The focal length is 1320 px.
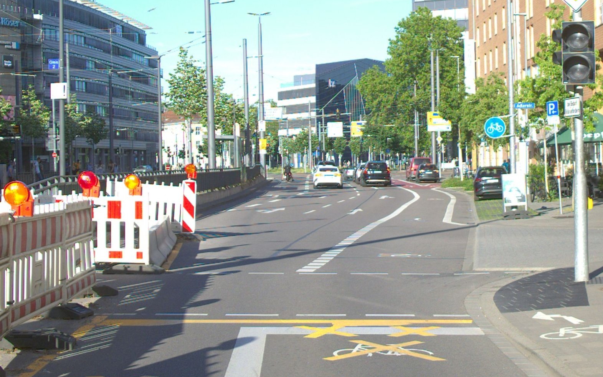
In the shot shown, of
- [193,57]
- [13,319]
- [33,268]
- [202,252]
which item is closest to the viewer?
[13,319]

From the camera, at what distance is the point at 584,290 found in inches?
587

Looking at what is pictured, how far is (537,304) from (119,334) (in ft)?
15.4

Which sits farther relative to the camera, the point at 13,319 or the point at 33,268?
the point at 33,268

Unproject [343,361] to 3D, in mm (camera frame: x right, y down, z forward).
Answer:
(322, 1325, 10145)

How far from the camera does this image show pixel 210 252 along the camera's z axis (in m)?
22.7

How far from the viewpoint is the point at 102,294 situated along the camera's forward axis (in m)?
14.8

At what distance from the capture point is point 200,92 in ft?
174

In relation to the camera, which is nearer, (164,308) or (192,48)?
(164,308)

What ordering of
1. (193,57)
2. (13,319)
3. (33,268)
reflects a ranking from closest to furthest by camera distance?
(13,319), (33,268), (193,57)

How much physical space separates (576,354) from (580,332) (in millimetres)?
1367

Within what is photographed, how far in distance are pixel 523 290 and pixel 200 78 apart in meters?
38.5

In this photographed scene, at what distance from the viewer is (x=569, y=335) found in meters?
11.2

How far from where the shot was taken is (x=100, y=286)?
1454 cm

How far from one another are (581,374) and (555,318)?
3.35 meters

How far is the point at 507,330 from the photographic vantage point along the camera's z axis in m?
12.0

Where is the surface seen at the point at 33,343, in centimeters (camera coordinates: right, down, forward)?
(-214, 122, 1053)

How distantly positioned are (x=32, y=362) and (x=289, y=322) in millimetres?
3213

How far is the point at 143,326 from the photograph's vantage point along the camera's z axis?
12368 millimetres

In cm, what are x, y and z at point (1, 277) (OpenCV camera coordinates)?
(-226, 67, 995)

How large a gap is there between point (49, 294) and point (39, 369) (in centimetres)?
221

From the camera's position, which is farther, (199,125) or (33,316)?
(199,125)

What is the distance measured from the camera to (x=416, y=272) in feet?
61.5
